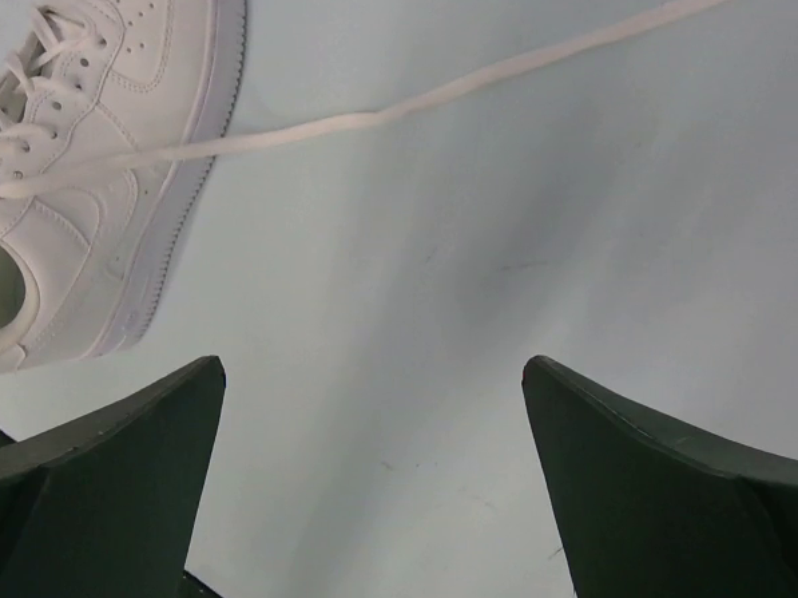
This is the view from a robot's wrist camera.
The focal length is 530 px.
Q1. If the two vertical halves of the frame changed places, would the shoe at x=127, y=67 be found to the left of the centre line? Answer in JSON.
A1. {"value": "no"}

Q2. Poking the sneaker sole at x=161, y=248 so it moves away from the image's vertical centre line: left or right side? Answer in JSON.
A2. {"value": "right"}

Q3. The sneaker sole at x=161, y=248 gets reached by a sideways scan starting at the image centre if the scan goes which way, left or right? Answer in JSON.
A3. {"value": "left"}

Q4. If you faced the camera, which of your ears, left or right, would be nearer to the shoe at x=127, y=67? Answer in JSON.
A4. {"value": "right"}

